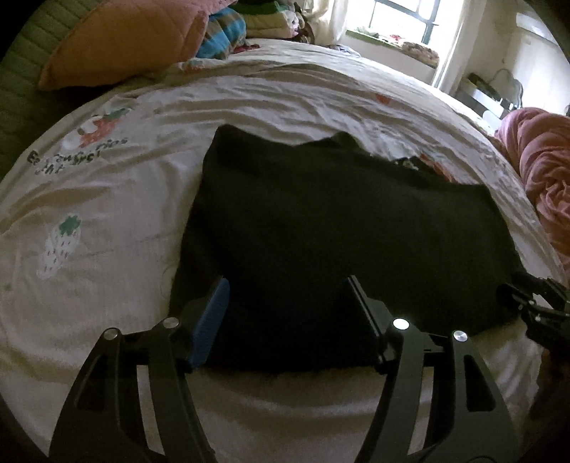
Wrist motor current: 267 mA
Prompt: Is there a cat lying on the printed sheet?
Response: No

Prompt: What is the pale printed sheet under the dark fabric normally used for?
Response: Covering a bed

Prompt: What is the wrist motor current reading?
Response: 267 mA

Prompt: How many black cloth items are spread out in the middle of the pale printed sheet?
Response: One

Prompt: Farther one, the cream strawberry-print bedsheet at pixel (x=118, y=221) or pixel (x=271, y=394)?
Response: the cream strawberry-print bedsheet at pixel (x=118, y=221)

